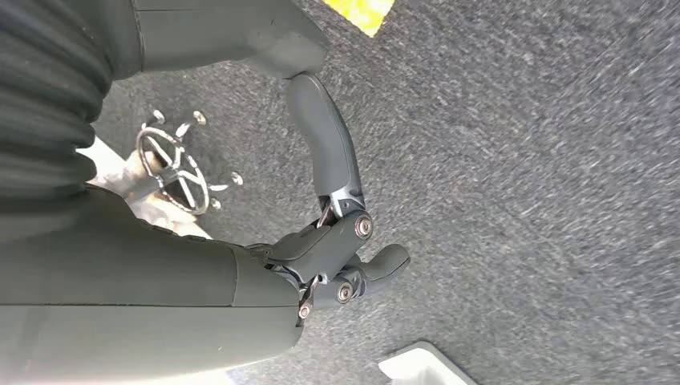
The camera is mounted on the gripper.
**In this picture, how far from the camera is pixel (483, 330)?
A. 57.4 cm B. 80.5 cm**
B. 80.5 cm

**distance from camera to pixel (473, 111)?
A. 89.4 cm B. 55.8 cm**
B. 55.8 cm

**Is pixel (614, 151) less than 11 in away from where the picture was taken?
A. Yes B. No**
B. No

